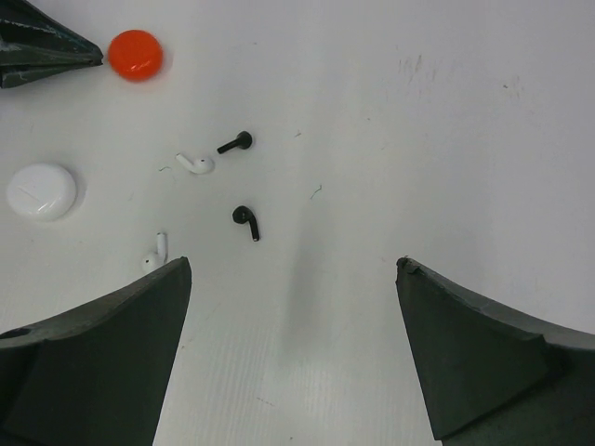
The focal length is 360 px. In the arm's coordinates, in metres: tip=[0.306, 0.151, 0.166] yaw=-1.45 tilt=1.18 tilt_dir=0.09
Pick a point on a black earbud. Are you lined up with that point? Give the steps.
Black earbud: pixel (243, 216)
Spot straight below the gripper: (280, 298)
Gap right in the image ~ -0.032 m
Gap up in the image ~ 0.066 m
Image right, in the arm's axes = (cos(yaw), sin(yaw)) = (cos(-1.45), sin(-1.45)) = (0.121, -0.993)
Image up, in the arm's axes = (-sin(yaw), cos(yaw)) = (0.993, 0.121)
Move = gap right * image right + gap up * image up = -0.032 * (0.121, -0.993) + 0.066 * (0.993, 0.121) = (0.062, 0.040) m
Target = tip + move = (0.306, 0.151) + (0.062, 0.040) = (0.368, 0.191) m
Distance to move = sqrt(0.062**2 + 0.040**2) = 0.074 m
Lined up (within 0.02 m)? 0.074 >= 0.02, so no
